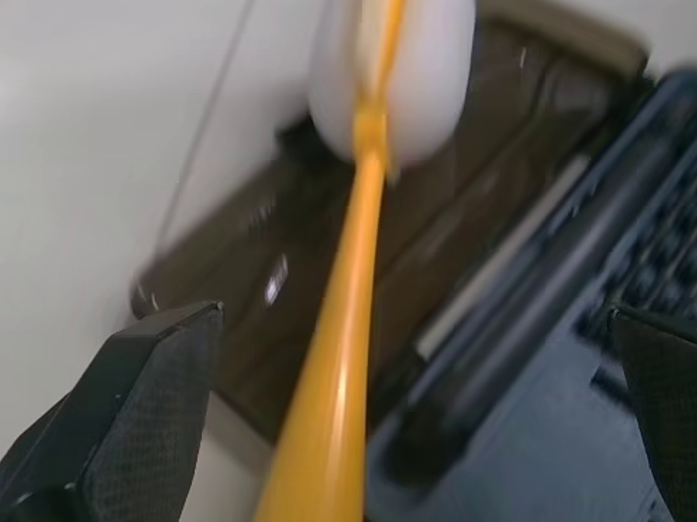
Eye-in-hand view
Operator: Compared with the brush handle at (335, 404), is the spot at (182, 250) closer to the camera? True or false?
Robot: false
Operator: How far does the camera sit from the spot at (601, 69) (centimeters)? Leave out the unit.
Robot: 21.6
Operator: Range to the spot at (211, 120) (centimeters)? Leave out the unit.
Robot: 22.9
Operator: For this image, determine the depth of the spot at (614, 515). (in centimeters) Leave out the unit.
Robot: 13.7
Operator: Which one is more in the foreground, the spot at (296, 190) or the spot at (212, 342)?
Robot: spot at (212, 342)
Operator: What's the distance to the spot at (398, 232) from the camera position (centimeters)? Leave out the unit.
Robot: 18.7
